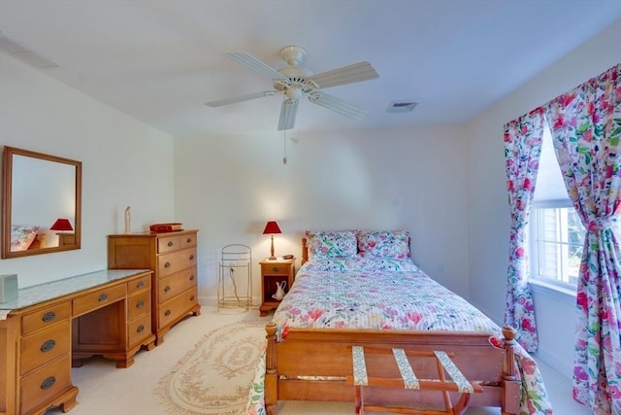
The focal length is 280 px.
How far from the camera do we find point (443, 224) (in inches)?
155

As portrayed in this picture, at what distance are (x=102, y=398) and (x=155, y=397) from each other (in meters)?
0.40

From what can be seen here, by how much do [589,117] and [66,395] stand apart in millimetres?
4210

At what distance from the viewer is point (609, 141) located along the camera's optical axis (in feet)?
5.90

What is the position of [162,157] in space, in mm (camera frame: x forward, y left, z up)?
(4043, 2173, 727)

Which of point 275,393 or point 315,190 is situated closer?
point 275,393

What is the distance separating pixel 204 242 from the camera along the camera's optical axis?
13.9ft

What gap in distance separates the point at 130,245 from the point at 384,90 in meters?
3.15

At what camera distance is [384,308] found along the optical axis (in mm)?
1985

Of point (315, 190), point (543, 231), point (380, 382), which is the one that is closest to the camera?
point (380, 382)

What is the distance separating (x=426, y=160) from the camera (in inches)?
157

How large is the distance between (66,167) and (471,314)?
3.62 m

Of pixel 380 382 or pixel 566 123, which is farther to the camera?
pixel 566 123

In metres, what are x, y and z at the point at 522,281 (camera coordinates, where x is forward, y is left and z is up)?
(2.67, -2.06, -0.72)

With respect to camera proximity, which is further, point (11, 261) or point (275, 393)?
point (11, 261)

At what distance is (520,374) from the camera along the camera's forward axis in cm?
168

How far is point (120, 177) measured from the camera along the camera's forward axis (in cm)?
322

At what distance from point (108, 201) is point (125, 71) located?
146cm

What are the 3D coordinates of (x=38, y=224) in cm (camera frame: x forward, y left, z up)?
(232, 229, -15)

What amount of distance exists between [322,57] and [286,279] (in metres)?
2.83

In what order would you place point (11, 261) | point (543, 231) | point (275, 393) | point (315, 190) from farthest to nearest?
point (315, 190)
point (543, 231)
point (11, 261)
point (275, 393)

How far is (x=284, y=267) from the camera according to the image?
3.76 metres

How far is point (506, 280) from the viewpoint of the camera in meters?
3.00
